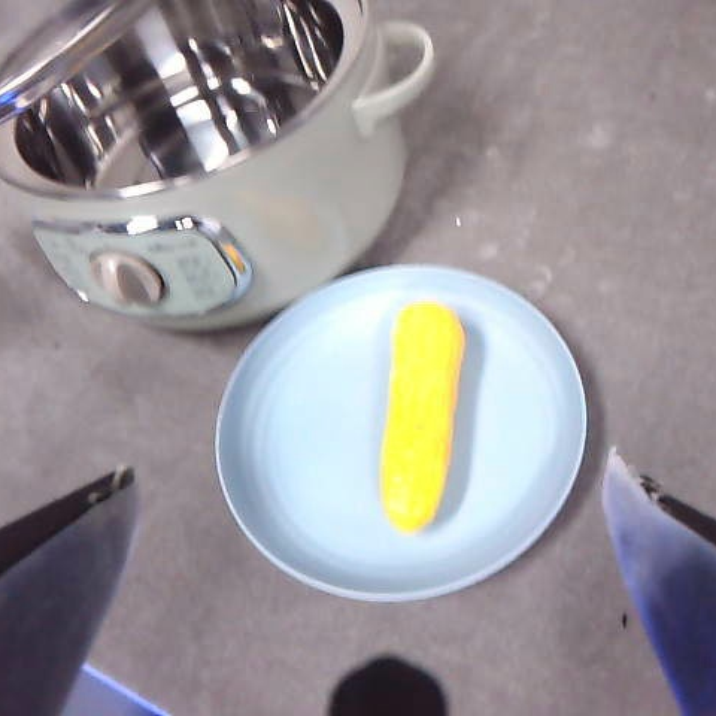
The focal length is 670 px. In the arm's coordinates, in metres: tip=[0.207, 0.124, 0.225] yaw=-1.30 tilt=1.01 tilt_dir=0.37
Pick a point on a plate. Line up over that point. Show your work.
Plate: pixel (312, 446)
Where the gripper would land: (445, 689)
Gap right in the image ≈ -0.068 m
Gap up in the image ≈ 0.124 m
Image right, in the arm's axes = (cos(yaw), sin(yaw)) = (cos(-1.30), sin(-1.30)) = (0.267, -0.964)
Image up, in the arm's axes = (-sin(yaw), cos(yaw)) = (0.964, 0.267)
Move = gap right · image right + gap up · image up = -0.068 · (0.267, -0.964) + 0.124 · (0.964, 0.267) = (0.101, 0.099) m
New position = tip + move = (0.207, 0.124) + (0.101, 0.099) = (0.308, 0.223) m
Length of the move = √(0.101² + 0.099²) = 0.141 m
Lined up already (within 0.02 m)? 0.141 ≥ 0.02, so no
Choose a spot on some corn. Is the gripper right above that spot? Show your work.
Corn: pixel (421, 412)
Where the gripper would land: (445, 689)
Gap right in the image ≈ -0.003 m
Gap up in the image ≈ 0.122 m
Image right, in the arm's axes = (cos(yaw), sin(yaw)) = (cos(-1.30), sin(-1.30)) = (0.267, -0.964)
Image up, in the arm's axes = (-sin(yaw), cos(yaw)) = (0.964, 0.267)
Move = gap right · image right + gap up · image up = -0.003 · (0.267, -0.964) + 0.122 · (0.964, 0.267) = (0.117, 0.035) m
New position = tip + move = (0.207, 0.124) + (0.117, 0.035) = (0.324, 0.159) m
Length of the move = √(0.117² + 0.035²) = 0.122 m
Lined up (within 0.02 m)? 0.122 ≥ 0.02, so no
